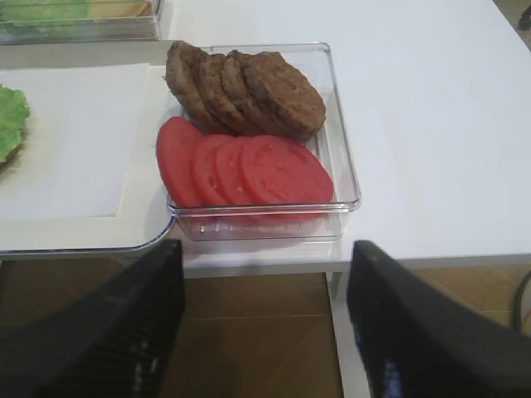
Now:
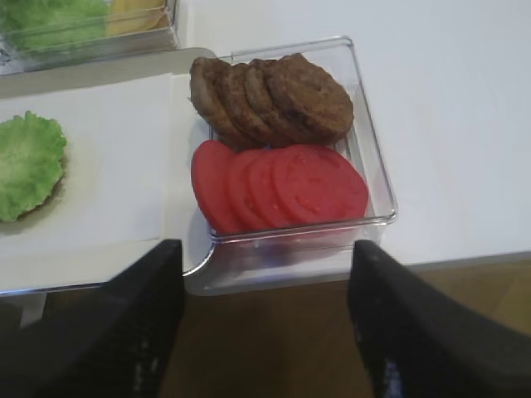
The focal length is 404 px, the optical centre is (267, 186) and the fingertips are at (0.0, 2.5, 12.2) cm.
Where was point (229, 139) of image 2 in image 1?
[200, 122]
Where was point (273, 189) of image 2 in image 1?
[239, 171]
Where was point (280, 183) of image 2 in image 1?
[246, 167]
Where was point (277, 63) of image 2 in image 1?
[255, 56]
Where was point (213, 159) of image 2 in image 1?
[181, 137]
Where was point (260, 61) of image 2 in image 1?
[239, 53]
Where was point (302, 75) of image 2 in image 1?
[279, 72]
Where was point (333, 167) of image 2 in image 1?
[301, 161]
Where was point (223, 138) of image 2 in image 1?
[194, 120]
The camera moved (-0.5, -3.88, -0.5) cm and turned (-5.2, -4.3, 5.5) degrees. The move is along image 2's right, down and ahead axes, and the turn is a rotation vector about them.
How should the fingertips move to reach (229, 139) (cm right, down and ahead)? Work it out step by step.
Match in image 1: (200, 122)
Lens distortion: small
Corrected for the turn = (200, 122) rotated by (5.2, 4.3, -5.5) degrees = (222, 90)
Shift in y = 90 - 139 = -49 px
Pixels from centre = 90 - 186 = -96 px
Depth = (focal length * move down - pixels from centre * move ahead) / shift = (404 * (-3.88) - (-96) * (-0.5)) / (-49) = (-1567.52 - 48) / (-49) = -1615.52 / (-49) = 33.0 cm
Right of the camera = (x - centre x) * depth / focal length = (229 - 267) * 33.0 / 404 = -3.1 cm
Down from the camera = (y - centre y) * depth / focal length = (139 - 186) * 33.0 / 404 = -3.8 cm
From the fingertips = (right, down, depth) - fingertips = (-3.1, -3.8, 33.0) - (0.0, 2.5, 12.2) = (-3.1, -6.3, 20.8) cm
Would closing now pinch that exact spot? no
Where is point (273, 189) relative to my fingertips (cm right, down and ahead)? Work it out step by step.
Match in image 1: (239, 171)
Lens distortion: small
Corrected for the turn = (239, 171) rotated by (5.2, 4.3, -5.5) degrees = (266, 136)
Shift in y = 136 - 189 = -53 px
Pixels from centre = 136 - 186 = -50 px
Depth = (focal length * move down - pixels from centre * move ahead) / shift = (404 * (-3.88) - (-50) * (-0.5)) / (-53) = (-1567.52 - 25) / (-53) = -1592.52 / (-53) = 30.0 cm
Right of the camera = (x - centre x) * depth / focal length = (273 - 267) * 30.0 / 404 = 0.4 cm
Down from the camera = (y - centre y) * depth / focal length = (189 - 186) * 30.0 / 404 = 0.2 cm
From the fingertips = (right, down, depth) - fingertips = (0.4, 0.2, 30.0) - (0.0, 2.5, 12.2) = (0.4, -2.3, 17.8) cm
Would closing now pinch that exact spot? no
